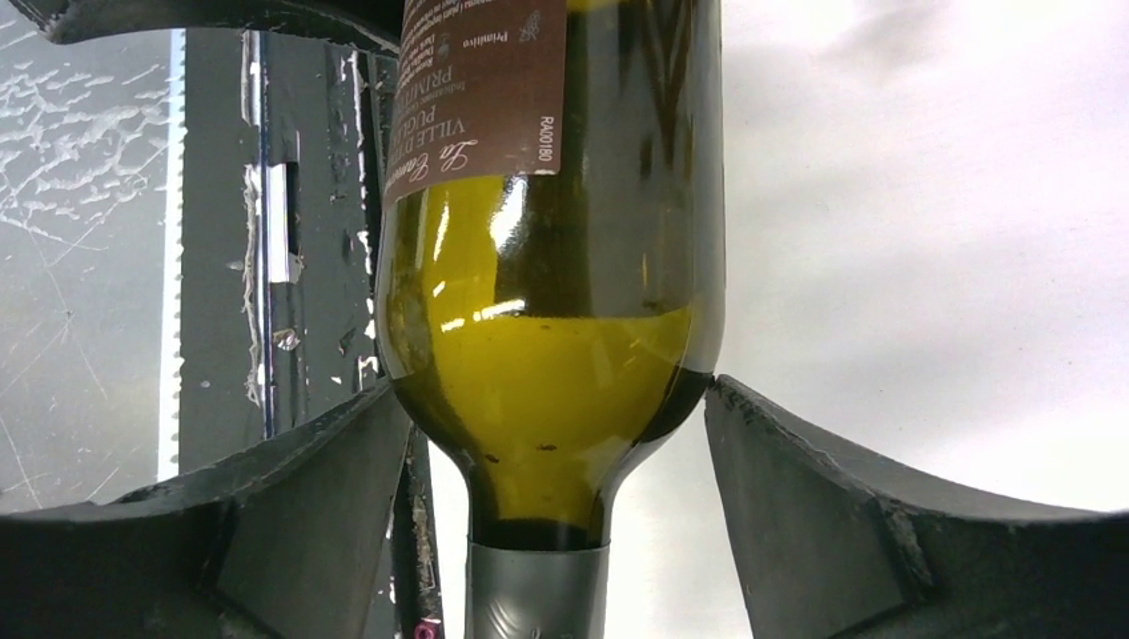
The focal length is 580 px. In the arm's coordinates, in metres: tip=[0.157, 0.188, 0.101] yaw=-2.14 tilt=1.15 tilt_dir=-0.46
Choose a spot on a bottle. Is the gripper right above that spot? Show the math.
Bottle: pixel (550, 278)
Where the gripper would land: (555, 386)
Error right in the picture ≈ 0.014 m
Error up in the picture ≈ 0.009 m
Picture right, in the arm's axes = (cos(yaw), sin(yaw)) = (cos(-2.14), sin(-2.14)) = (-0.539, -0.842)
Picture up, in the arm's axes = (-sin(yaw), cos(yaw)) = (0.842, -0.539)
Move = error right × picture right + error up × picture up = 0.014 × (-0.539, -0.842) + 0.009 × (0.842, -0.539) = (0.000, -0.017) m
Goal = tip + move = (0.157, 0.188) + (0.000, -0.017) = (0.157, 0.171) m
Length of the move = √(0.000² + (-0.017)²) = 0.017 m
Lined up (within 0.02 m)? 0.017 < 0.02, so yes
